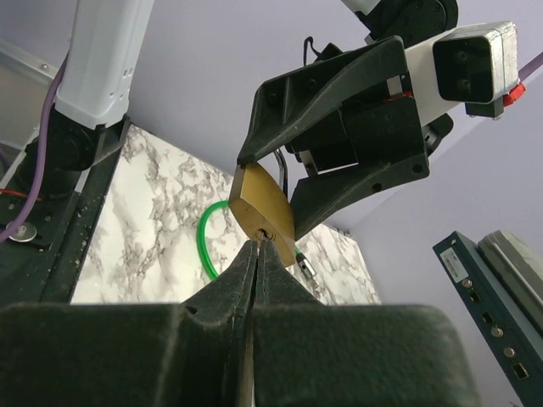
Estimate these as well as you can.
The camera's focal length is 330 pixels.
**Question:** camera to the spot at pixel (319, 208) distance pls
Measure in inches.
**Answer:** 8.9 inches

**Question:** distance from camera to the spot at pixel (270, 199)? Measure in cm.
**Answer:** 19.3 centimetres

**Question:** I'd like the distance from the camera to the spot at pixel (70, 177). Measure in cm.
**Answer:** 43.8 centimetres

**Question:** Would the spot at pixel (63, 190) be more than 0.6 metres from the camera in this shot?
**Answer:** no

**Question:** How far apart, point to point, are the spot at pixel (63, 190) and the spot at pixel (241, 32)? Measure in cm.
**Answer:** 41.3 centimetres

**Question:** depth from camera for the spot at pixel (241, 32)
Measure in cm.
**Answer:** 61.6 centimetres

